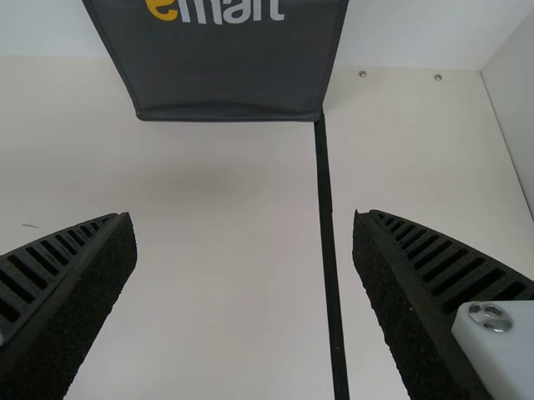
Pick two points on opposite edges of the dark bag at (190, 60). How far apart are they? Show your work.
True size ≈ 28.7 cm
Edge pixels: (113, 60), (333, 60)
Apparent size = 333 - 113 = 220 px
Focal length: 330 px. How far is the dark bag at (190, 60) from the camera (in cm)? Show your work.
Distance = focal length · true size / apparent size = 330 · 28.7 / 220 = 43.0 cm
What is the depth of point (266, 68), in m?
0.432
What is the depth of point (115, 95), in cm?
54.5
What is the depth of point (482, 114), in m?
0.562
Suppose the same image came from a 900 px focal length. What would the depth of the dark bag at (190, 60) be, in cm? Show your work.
Distance = focal length · true size / apparent size = 900 · 28.7 / 220 = 117.4 cm
